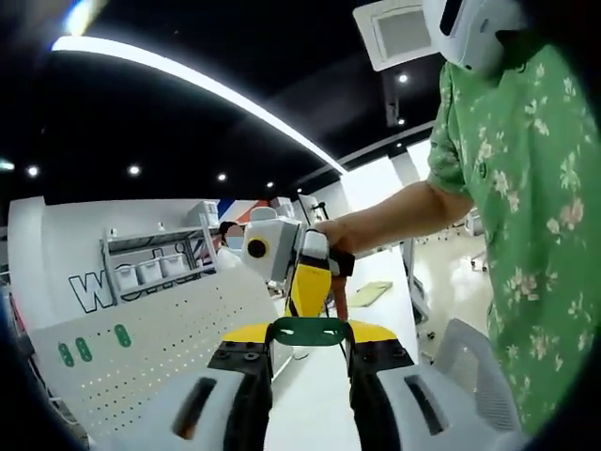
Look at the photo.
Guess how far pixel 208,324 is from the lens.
0.40m

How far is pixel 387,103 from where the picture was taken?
3.01m

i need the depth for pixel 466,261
2.17m

